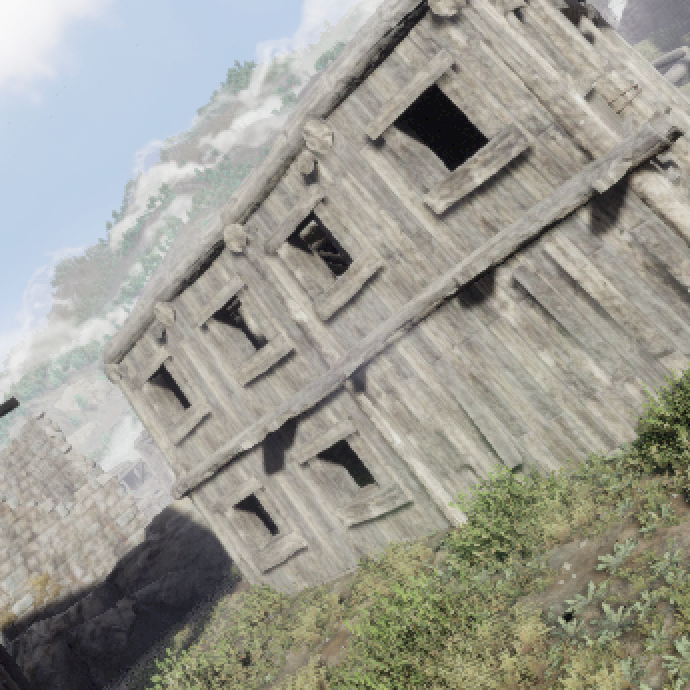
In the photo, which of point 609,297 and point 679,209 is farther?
point 609,297

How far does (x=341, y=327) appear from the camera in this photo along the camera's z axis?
9.23 metres

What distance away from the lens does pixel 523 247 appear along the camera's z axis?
7.53 metres

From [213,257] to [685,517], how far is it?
6.86 metres

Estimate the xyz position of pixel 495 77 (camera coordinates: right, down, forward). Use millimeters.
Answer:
(1612, -2950, 6960)

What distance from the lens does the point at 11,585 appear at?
20.7 meters

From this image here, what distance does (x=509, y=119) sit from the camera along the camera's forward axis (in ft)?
23.3

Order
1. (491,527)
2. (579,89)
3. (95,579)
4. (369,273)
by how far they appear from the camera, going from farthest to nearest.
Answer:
(95,579) → (369,273) → (491,527) → (579,89)

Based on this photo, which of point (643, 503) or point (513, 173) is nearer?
point (643, 503)

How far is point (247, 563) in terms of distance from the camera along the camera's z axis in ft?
39.6

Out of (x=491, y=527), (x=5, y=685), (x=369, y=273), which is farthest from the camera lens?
(x=5, y=685)

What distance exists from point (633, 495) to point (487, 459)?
6.70 feet

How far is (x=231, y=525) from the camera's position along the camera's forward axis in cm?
1192

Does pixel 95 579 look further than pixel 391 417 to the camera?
Yes

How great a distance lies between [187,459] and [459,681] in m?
7.08

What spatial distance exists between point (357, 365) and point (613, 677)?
4.74 meters

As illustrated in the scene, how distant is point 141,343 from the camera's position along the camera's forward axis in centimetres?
1144

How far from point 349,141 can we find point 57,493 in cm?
2424

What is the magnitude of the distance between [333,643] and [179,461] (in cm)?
459

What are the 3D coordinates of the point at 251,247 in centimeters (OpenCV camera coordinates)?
(-144, -151, 945)

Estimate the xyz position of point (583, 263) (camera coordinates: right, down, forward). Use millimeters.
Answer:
(2552, -940, 7310)

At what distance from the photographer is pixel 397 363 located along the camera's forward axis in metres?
8.94

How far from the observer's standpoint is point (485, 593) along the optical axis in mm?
7181
